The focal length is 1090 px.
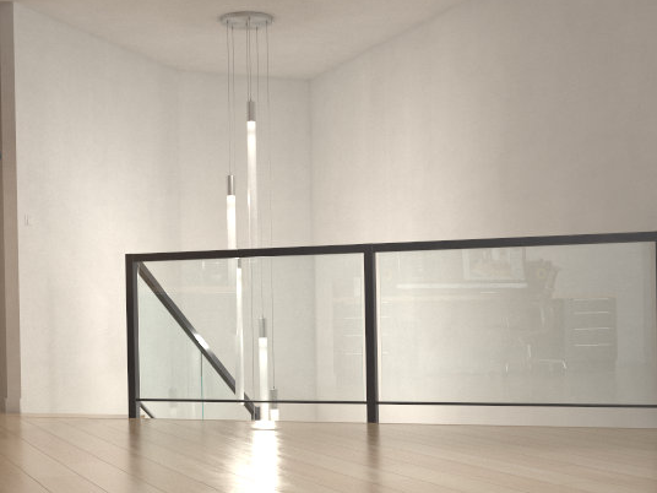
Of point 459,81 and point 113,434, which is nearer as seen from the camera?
point 113,434

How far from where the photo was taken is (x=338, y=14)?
303 inches

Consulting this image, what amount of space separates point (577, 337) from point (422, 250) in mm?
963

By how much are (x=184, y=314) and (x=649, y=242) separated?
269 cm

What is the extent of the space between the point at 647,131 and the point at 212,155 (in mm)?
4516

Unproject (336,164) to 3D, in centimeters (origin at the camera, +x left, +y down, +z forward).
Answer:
(-7, -69, 932)

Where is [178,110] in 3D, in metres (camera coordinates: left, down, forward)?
(1.28, -1.15, 9.33)

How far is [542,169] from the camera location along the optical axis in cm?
664

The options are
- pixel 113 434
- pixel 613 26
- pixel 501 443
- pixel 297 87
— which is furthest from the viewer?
pixel 297 87

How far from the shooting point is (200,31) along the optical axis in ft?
26.5

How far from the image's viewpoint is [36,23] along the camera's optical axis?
24.5ft

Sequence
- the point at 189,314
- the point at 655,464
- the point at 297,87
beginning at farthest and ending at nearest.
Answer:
the point at 297,87
the point at 189,314
the point at 655,464

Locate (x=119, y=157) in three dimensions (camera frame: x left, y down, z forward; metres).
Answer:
(1.61, -0.68, 8.39)

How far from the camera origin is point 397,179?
27.3 ft

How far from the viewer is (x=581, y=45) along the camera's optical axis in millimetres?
6323

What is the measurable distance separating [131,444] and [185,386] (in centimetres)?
127

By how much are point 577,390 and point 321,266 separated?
1.58 metres

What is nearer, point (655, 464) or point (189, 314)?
point (655, 464)

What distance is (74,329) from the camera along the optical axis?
769cm

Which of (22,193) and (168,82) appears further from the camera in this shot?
(168,82)

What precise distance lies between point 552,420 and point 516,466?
234 centimetres

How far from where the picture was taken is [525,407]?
6.76 meters

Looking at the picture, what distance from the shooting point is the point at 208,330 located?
6.43 m
